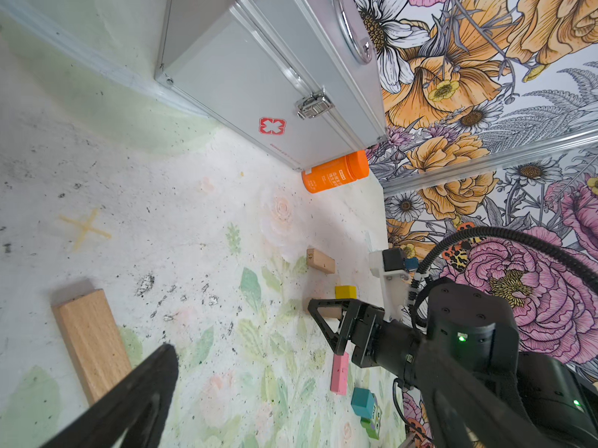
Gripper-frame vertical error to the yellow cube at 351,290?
down by 0.240 m
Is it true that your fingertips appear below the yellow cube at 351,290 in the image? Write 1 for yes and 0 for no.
1
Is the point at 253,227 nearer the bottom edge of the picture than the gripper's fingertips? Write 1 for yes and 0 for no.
0
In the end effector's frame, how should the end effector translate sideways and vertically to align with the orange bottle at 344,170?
right by 0.079 m, down by 0.036 m
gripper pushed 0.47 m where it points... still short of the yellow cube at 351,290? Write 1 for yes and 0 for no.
0
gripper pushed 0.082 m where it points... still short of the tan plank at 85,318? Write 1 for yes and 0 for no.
0
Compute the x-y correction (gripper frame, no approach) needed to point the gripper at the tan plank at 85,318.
left by 0.140 m, down by 0.044 m
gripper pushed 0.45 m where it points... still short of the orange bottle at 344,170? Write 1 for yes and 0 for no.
0
